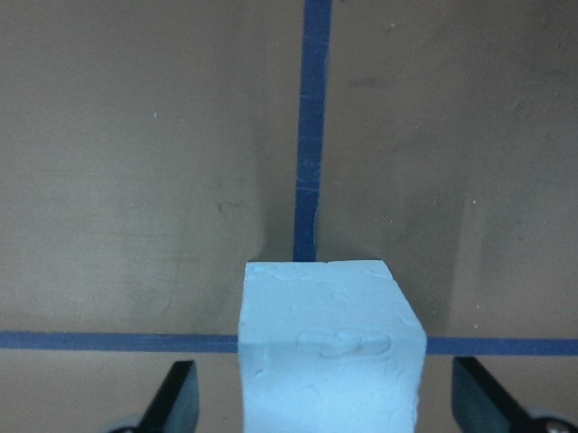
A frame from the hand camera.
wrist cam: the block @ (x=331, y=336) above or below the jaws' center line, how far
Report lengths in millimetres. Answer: 23mm up
